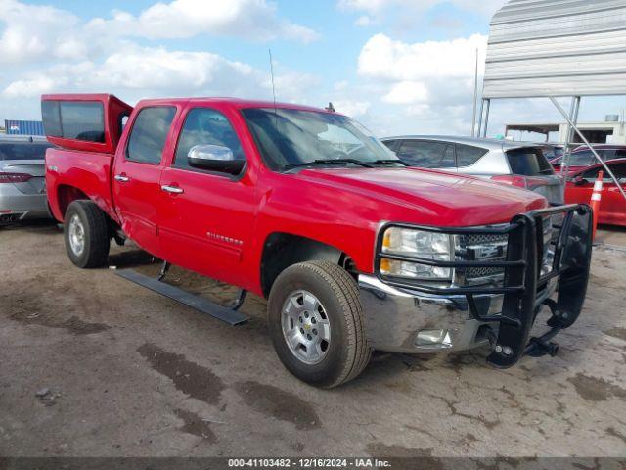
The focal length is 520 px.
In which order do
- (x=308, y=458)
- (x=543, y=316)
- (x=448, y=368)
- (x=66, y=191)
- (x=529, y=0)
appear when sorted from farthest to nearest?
(x=529, y=0) > (x=66, y=191) > (x=543, y=316) > (x=448, y=368) > (x=308, y=458)

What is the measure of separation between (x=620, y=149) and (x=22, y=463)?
39.8 feet

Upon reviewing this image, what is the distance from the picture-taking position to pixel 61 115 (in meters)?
5.90

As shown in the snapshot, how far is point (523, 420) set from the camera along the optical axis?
2.99 meters

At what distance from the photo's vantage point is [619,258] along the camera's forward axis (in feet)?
24.4

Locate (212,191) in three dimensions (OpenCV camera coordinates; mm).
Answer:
(-739, -321, 3838)

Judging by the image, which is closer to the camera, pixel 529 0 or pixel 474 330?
pixel 474 330

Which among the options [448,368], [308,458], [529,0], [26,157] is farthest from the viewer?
[529,0]

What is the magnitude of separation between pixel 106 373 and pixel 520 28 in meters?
10.1

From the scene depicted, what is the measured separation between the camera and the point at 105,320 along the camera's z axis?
4.32 metres

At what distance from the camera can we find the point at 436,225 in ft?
9.10

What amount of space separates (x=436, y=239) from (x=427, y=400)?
3.46 ft

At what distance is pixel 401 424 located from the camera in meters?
2.91

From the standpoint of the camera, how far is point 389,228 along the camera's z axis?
283cm

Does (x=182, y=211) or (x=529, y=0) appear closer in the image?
(x=182, y=211)

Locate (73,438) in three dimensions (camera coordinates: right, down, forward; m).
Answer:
(-1.22, 1.03, 2.65)

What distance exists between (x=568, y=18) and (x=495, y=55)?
4.70 feet

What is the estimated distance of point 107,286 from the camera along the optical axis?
5270 millimetres

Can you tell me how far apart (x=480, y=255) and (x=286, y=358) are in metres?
1.38

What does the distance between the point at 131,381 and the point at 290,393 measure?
1.01 metres

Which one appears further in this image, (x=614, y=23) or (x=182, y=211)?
(x=614, y=23)

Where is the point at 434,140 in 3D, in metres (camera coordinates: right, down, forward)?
(1.74, -1.35, 7.43)

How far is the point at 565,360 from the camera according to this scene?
383cm
